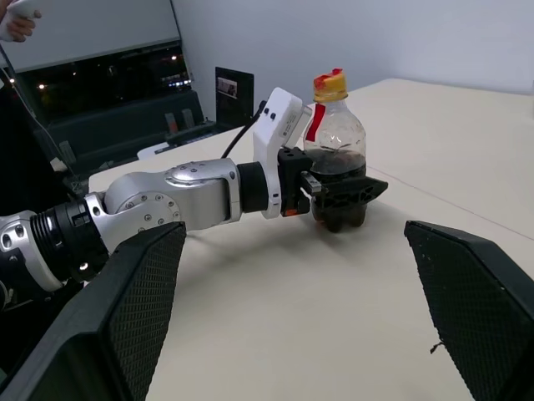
(1) The yellow cap width? Reply in plain English.
Solution: About 2.9cm across.
(2) Work out how far the bottle is from the camera's viewpoint. Reply in plain English.
Solution: The camera is 31.7cm from the bottle.
(3) What's the spatial distance between the bottle seen at (335, 142) and the yellow cap seen at (329, 85)? Reply in plain English.
Solution: Close to 5.3cm.
(4) So how far away from us is the yellow cap in this picture? Reply in plain English.
Solution: The yellow cap sits about 29.7cm away.
